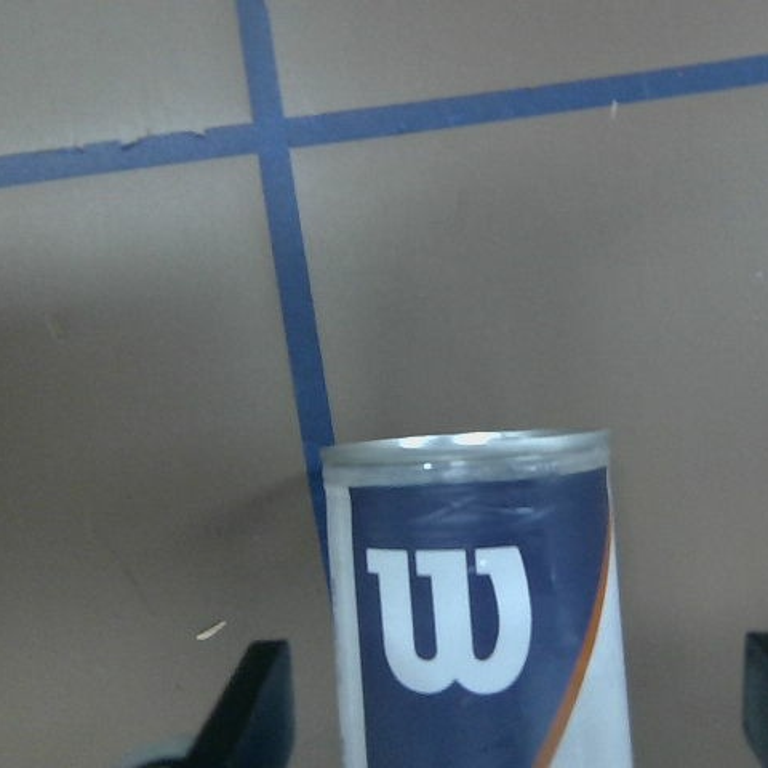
(1) In a straight line, how far is the can at 524,544 from the fingertips? Reply in plain English.
Solution: 2.0 inches.
